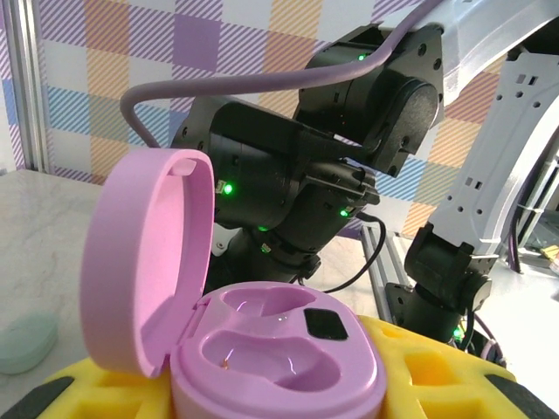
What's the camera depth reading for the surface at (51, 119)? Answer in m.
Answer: 0.737 m.
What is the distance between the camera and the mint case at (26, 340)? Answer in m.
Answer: 0.312 m.
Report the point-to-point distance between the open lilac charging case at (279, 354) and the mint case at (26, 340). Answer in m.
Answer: 0.347 m.
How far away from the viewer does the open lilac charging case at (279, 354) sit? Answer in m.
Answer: 0.067 m.
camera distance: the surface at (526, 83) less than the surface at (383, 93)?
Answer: No.
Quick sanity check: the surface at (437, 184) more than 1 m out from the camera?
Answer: No.
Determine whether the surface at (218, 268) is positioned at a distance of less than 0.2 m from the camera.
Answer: No.
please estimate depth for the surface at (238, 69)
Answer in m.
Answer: 0.655 m.
